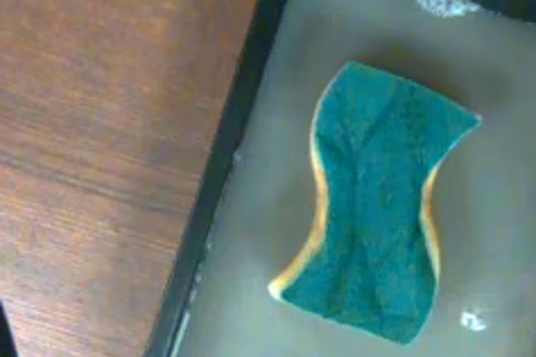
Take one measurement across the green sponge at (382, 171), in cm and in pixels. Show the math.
Physical size ≈ 11.1 cm
Edges: (343, 323), (406, 83)
Apparent size = √((406 − 343)² + (323 − 83)²) = 248 px
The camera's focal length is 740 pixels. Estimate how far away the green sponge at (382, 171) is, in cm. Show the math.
Depth = focal length × physical size / apparent size = 740 × 11.1 / 248 = 33.1 cm
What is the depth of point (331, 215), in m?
0.329
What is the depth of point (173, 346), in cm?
35.2
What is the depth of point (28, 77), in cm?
36.2
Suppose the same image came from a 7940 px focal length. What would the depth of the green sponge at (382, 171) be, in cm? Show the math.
Depth = focal length × physical size / apparent size = 7940 × 11.1 / 248 = 355.4 cm
